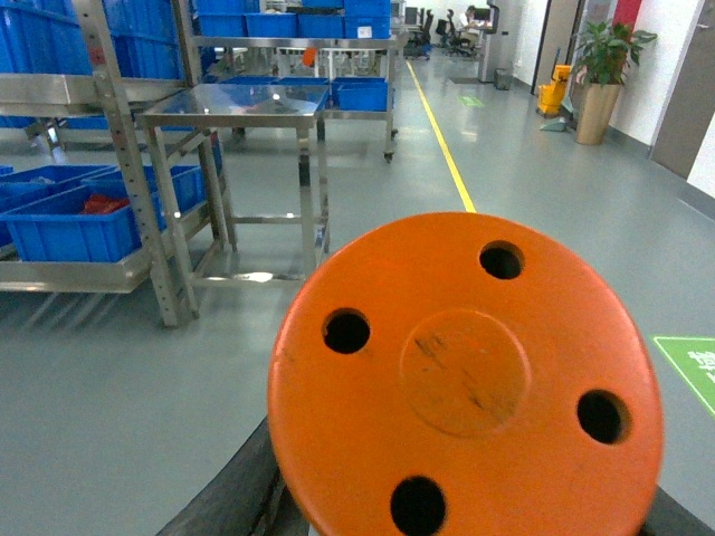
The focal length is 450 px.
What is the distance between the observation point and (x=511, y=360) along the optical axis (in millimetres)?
79

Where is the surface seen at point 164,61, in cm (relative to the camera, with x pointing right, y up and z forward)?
(-77.7, 83.8, 172.4)

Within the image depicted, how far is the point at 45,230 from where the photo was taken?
1380 millimetres

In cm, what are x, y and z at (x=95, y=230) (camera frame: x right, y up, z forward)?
(-83.5, 14.8, 137.9)

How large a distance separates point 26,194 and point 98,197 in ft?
0.757

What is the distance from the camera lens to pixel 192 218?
6.481 feet

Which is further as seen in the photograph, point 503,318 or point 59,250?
point 59,250

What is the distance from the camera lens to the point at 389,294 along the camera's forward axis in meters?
0.084

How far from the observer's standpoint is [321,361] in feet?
0.258

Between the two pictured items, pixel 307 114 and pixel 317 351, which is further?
pixel 307 114

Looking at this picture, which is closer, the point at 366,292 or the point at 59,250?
the point at 366,292

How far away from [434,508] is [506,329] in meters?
0.033

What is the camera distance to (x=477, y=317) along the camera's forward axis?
0.269ft

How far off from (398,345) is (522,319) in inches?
0.90

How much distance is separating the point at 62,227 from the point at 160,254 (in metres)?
0.292

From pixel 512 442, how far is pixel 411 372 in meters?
0.020

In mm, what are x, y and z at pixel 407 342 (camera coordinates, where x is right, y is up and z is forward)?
(7, -11, 81)

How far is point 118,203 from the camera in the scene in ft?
5.628

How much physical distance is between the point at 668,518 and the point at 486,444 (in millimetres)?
36

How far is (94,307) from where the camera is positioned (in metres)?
1.826

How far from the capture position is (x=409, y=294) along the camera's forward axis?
0.277ft
